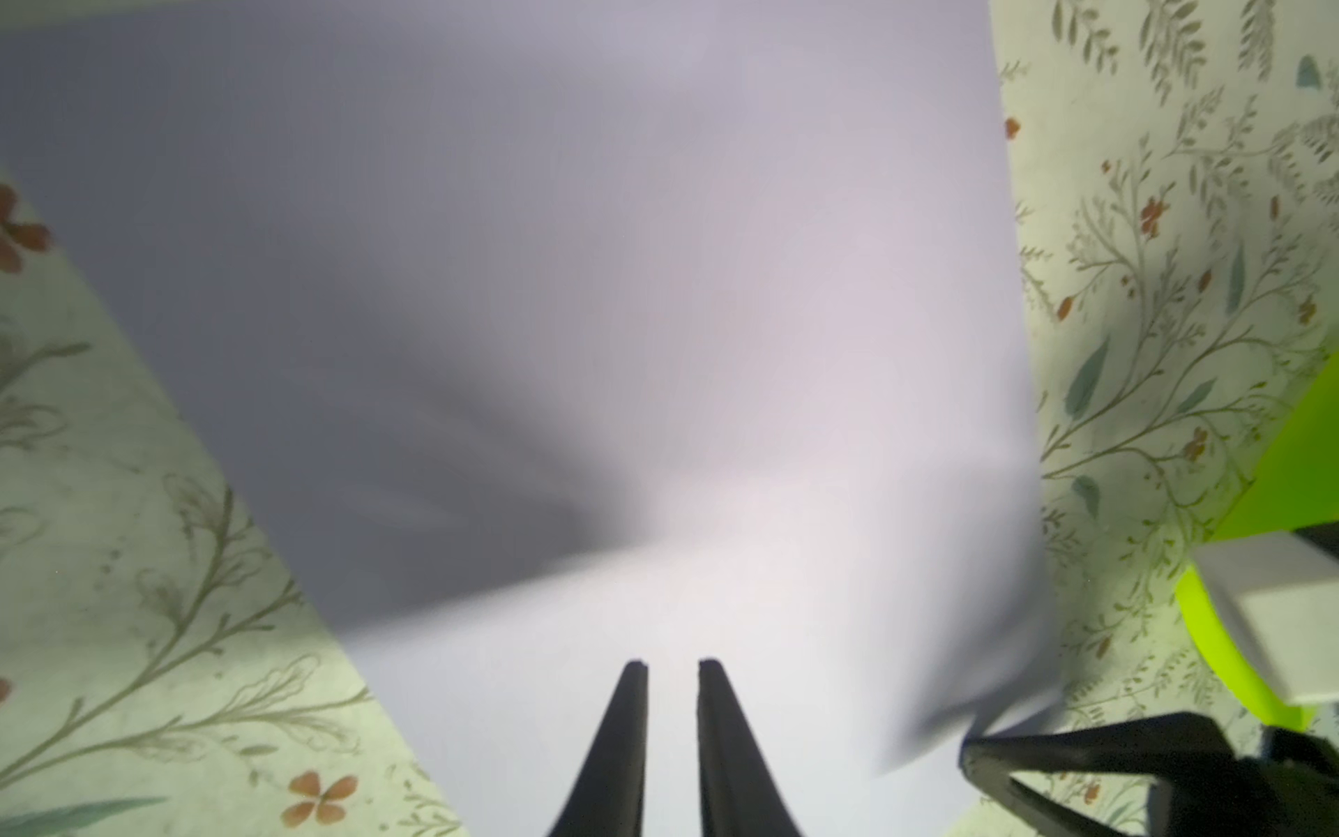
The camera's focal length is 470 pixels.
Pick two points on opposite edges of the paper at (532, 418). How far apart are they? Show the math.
Real size ≈ 23.3 cm
Edges: (186, 418), (1031, 418)
Size in pixels = 1031 - 186 = 845 px
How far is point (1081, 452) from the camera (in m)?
0.181
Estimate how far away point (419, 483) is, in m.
0.103
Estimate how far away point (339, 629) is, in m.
0.103
